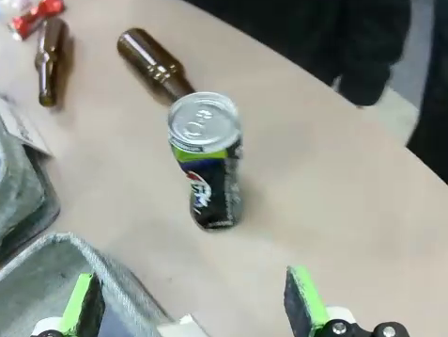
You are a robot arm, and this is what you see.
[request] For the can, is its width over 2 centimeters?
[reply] yes
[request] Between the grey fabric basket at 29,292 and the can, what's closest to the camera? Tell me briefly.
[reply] It looks like the can is nearer.
